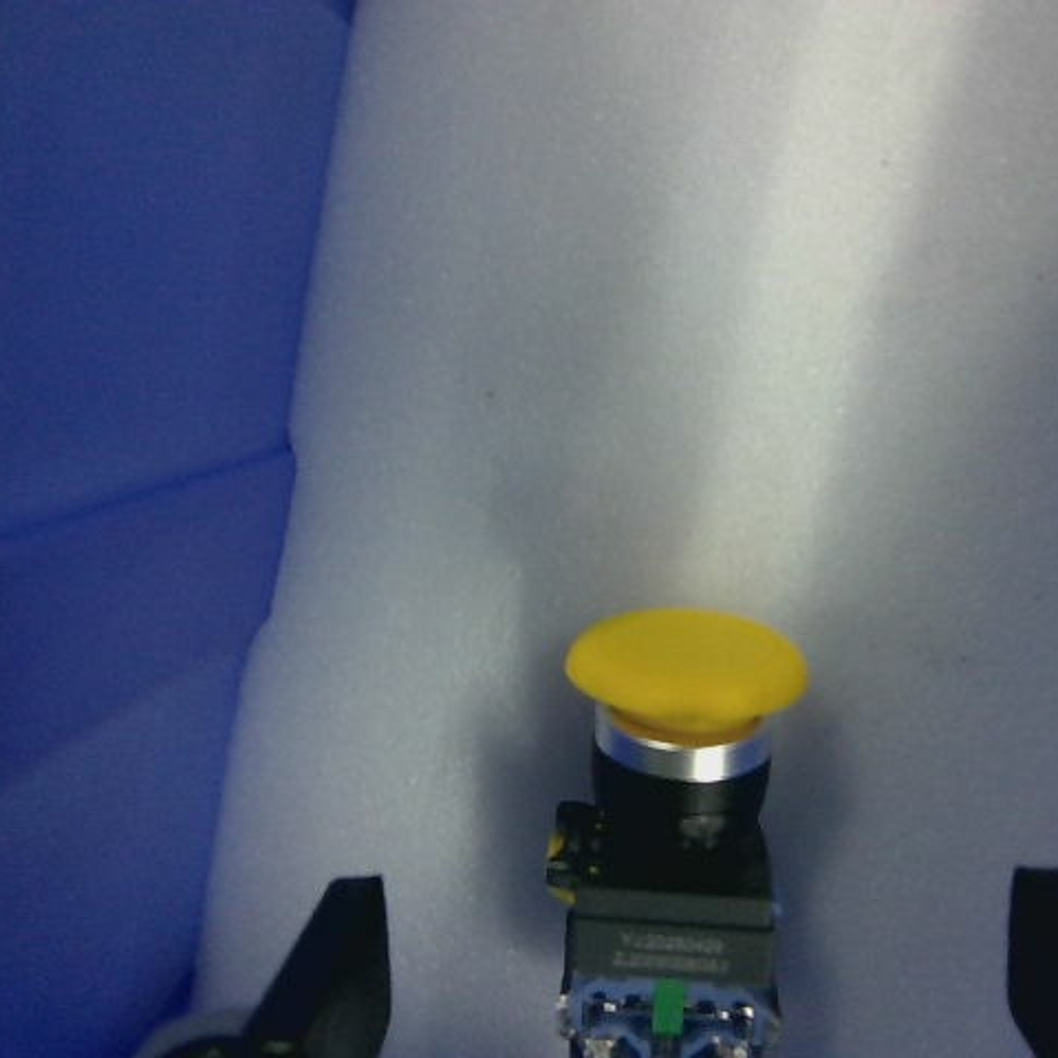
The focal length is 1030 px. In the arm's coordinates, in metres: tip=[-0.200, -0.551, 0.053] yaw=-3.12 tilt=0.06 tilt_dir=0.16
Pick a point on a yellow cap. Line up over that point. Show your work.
Yellow cap: pixel (688, 673)
Where the gripper would land: (692, 893)
Error right in the image ~ 0.000 m
Error up in the image ~ 0.034 m
Image right, in the arm's axes = (cos(yaw), sin(yaw)) = (cos(-3.12), sin(-3.12)) = (-1.000, -0.022)
Image up, in the arm's axes = (-sin(yaw), cos(yaw)) = (0.022, -1.000)
Move = error right * image right + error up * image up = 0.000 * (-1.000, -0.022) + 0.034 * (0.022, -1.000) = (0.001, -0.034) m
Goal = tip + move = (-0.200, -0.551) + (0.001, -0.034) = (-0.199, -0.585) m
Length of the move = sqrt(0.001**2 + (-0.034)**2) = 0.034 m
Lined up already (within 0.02 m)? 0.034 >= 0.02, so no
